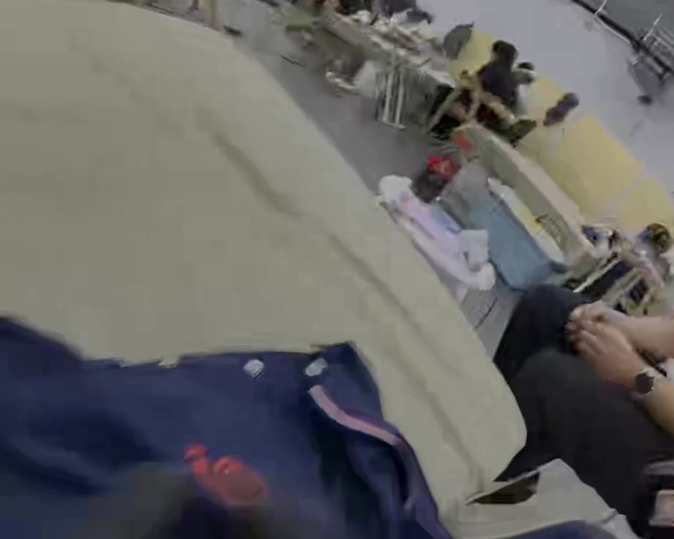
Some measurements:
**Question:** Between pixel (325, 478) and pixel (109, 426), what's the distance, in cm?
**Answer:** Just about 13.4 centimetres.

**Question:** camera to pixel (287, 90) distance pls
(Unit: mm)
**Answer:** It's roughly 2556 millimetres from the lens.

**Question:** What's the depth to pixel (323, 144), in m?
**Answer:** 0.727 metres or so.

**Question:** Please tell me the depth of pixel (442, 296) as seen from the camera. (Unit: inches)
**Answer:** It's 23.2 inches away.

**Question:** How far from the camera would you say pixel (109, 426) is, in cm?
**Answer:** Roughly 18.5 centimetres.

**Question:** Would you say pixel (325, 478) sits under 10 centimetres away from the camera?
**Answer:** nope

